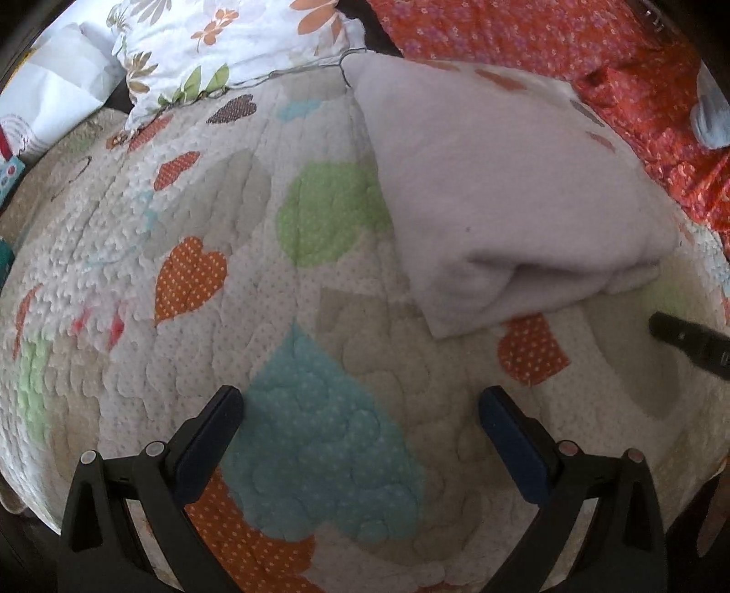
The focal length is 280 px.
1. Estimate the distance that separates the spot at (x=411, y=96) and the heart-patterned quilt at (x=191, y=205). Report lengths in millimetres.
around 174mm
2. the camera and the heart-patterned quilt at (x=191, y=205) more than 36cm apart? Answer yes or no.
no
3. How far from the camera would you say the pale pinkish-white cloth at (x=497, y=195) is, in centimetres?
around 9.4cm
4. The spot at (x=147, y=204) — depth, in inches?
around 7.6in
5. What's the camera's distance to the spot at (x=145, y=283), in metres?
around 0.144m
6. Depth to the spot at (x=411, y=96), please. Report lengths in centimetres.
around 12.3cm
